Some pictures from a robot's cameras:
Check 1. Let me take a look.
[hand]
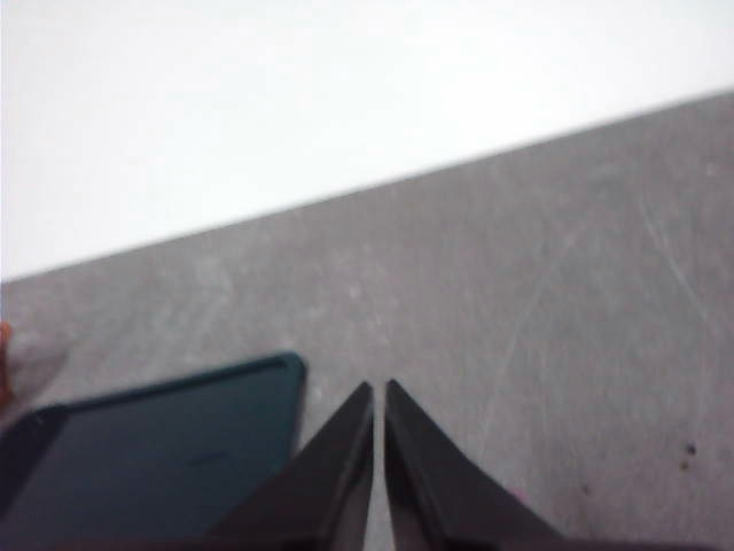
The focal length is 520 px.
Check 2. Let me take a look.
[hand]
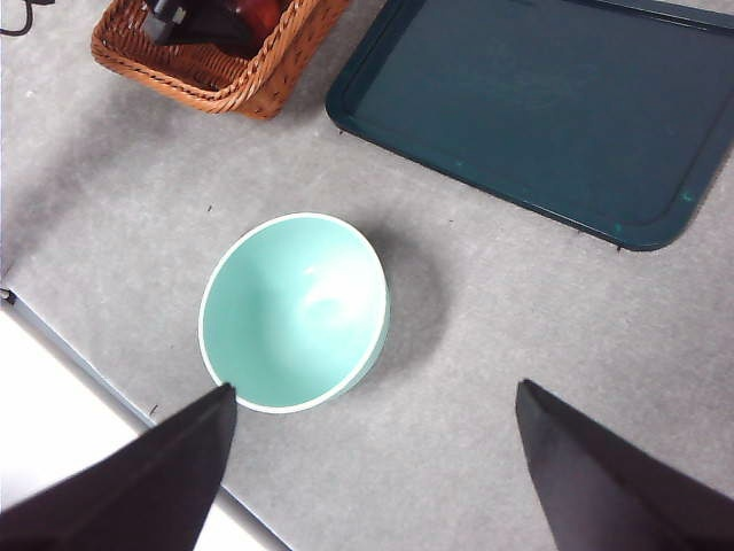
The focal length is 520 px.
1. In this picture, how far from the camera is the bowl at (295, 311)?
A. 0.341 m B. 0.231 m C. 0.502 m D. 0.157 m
A
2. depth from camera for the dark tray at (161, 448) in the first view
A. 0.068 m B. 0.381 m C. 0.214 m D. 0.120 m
B
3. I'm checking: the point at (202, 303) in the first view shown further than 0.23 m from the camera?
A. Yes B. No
A
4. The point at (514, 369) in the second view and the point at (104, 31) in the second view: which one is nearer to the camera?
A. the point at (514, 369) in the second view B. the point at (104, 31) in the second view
A
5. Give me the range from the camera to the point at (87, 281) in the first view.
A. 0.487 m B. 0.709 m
B
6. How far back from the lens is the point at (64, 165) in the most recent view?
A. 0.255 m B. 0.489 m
B
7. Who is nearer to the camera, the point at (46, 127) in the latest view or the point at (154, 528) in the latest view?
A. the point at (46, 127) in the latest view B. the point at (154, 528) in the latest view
B
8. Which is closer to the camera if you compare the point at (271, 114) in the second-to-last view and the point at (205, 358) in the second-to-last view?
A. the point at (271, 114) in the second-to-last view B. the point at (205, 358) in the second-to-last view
B
